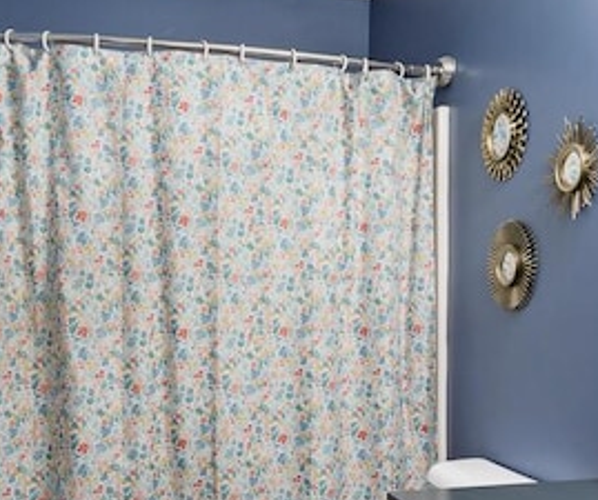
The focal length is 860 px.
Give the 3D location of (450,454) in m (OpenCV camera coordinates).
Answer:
(0.50, 0.67, 2.72)

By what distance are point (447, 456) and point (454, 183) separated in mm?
889

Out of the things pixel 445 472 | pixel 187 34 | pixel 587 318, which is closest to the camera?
pixel 587 318

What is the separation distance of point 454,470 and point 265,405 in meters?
0.66

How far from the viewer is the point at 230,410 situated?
263cm

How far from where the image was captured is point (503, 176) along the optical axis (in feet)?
7.75

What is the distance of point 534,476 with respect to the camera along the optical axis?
2126 mm

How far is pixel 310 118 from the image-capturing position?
9.09 feet

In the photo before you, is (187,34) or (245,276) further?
(187,34)

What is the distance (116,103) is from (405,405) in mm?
1290

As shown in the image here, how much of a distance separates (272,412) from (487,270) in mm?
805

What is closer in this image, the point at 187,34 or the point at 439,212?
the point at 439,212

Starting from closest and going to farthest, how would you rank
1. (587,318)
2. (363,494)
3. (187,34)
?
(587,318) < (363,494) < (187,34)

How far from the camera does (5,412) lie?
251cm

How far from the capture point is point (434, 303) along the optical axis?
2.80m

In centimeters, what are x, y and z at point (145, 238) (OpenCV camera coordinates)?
(-45, -3, 262)

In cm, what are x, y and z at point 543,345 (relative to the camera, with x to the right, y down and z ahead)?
(62, 24, 212)

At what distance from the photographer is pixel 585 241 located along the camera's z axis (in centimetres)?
195

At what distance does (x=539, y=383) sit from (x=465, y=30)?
1.13m

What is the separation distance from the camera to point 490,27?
8.11ft

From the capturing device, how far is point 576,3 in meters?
2.02

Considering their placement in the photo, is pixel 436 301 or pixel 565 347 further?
pixel 436 301

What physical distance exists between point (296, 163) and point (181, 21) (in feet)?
3.11
